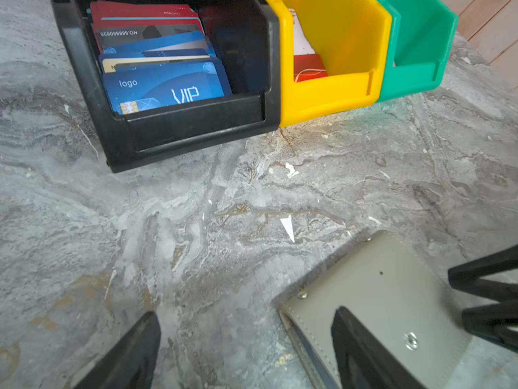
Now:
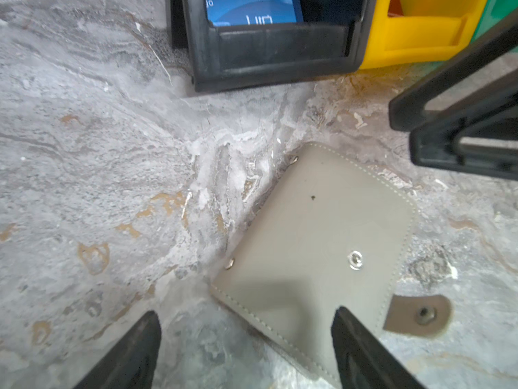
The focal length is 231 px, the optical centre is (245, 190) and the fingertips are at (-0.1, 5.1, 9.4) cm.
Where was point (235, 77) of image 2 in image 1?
[150, 155]
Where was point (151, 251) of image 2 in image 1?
[69, 342]
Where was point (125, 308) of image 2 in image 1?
out of view
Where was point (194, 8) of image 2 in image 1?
[96, 106]
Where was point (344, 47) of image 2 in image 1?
[260, 112]
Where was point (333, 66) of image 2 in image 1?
[253, 130]
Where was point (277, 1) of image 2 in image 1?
[201, 72]
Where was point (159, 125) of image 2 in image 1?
[84, 204]
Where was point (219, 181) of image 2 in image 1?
[147, 253]
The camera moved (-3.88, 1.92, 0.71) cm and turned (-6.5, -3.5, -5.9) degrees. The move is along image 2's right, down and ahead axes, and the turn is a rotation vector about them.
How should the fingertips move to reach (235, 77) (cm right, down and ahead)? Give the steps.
Match in image 1: (150, 155)
Lens distortion: small
Without the rotation = (150, 155) rotated by (6.5, 3.5, 5.9) degrees = (169, 120)
Disparity in x = 169 - 235 = -66 px
Pixels from centre = 169 - 245 = -76 px
Depth = (focal length * move right - pixels from centre * move ahead) / disparity = (231 * (-3.88) - (-76) * 0.71) / (-66) = (-896.28 - (-53.96)) / (-66) = -842.32 / (-66) = 12.8 cm
Right of the camera ≈ -0.5 cm
Down from the camera ≈ -5.9 cm
Offset = (right, down, depth) - fingertips = (-0.5, -5.9, 12.8) - (-0.1, 5.1, 9.4) = (-0.4, -11.0, 3.4) cm
If I closed now, would that point be between the fingertips? no
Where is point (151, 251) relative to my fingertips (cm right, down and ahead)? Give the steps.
Match in image 1: (69, 342)
Lens distortion: small
Without the rotation = (69, 342) rotated by (6.5, 3.5, 5.9) degrees = (88, 286)
Disparity in x = 88 - 151 = -63 px
Pixels from centre = 88 - 245 = -157 px
Depth = (focal length * move right - pixels from centre * move ahead) / disparity = (231 * (-3.88) - (-157) * 0.71) / (-63) = (-896.28 - (-111.47)) / (-63) = -784.81 / (-63) = 12.5 cm
Right of the camera ≈ -5.0 cm
Down from the camera ≈ 3.0 cm
Offset = (right, down, depth) - fingertips = (-5.0, 3.0, 12.5) - (-0.1, 5.1, 9.4) = (-4.9, -2.1, 3.1) cm
If I closed now, would that point be between the fingertips? no
